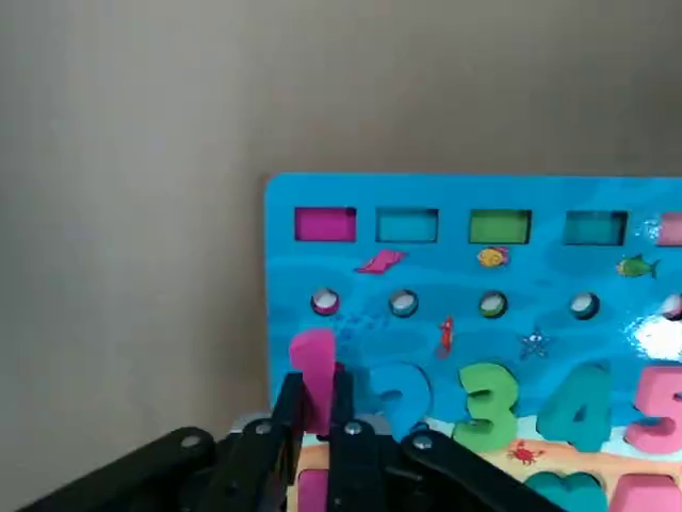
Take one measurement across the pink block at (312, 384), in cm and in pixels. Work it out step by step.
Actual size: about 3.8 cm
Endpoints: (312, 329), (312, 432)
Size in pixels = 432 - 329 = 103 px
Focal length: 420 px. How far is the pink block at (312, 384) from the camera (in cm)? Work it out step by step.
Distance = focal length * actual size / size in pixels = 420 * 3.8 / 103 = 15.5 cm
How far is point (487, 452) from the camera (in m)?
0.18
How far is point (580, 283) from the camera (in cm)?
16.6
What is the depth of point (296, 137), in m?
0.16
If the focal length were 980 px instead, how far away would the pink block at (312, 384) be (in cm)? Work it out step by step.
Distance = focal length * actual size / size in pixels = 980 * 3.8 / 103 = 36.2 cm
